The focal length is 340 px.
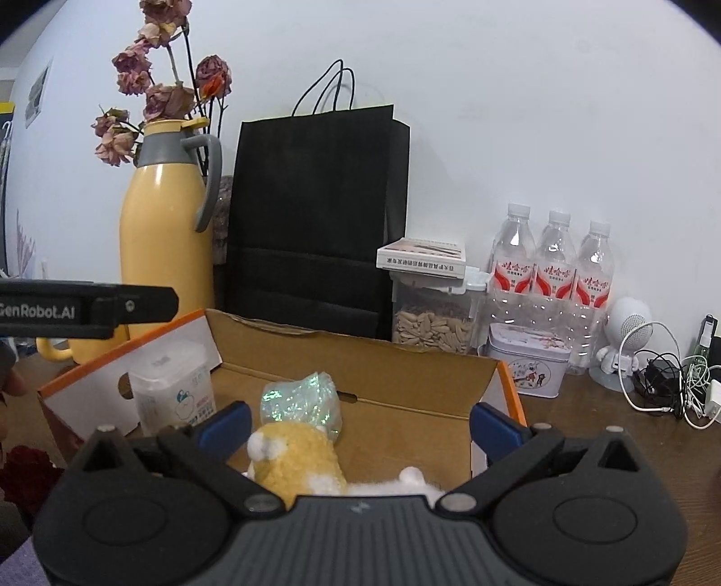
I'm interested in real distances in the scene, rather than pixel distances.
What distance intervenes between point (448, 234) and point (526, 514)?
480 millimetres

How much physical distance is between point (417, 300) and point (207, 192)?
28.8cm

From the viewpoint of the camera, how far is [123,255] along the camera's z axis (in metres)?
0.362

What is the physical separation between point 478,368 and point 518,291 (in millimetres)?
185

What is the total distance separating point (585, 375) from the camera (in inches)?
16.86

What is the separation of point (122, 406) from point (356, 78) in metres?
0.564

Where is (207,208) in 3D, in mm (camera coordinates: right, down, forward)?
(-189, -143, 364)

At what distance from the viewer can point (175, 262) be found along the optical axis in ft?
1.222

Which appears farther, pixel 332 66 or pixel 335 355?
pixel 332 66

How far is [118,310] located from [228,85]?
0.403 meters

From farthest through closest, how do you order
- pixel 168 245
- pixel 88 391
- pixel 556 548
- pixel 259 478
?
pixel 168 245
pixel 88 391
pixel 259 478
pixel 556 548

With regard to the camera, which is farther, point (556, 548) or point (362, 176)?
point (362, 176)

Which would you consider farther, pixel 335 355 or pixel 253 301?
pixel 253 301

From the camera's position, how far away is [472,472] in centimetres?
24.4

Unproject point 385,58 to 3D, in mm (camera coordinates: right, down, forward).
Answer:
(39, -437, 419)

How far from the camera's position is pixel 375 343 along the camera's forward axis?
316 mm

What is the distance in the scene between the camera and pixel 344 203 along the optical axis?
0.405 meters

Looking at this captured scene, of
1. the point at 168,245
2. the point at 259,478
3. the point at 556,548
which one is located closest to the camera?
the point at 556,548

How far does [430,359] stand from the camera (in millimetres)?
307

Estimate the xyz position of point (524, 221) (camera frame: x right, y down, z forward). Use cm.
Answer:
(22.6, -14.4, 41.1)

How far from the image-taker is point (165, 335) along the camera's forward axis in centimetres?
29.8

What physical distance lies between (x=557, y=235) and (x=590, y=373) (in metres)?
0.218

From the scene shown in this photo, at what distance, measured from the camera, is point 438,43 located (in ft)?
1.262
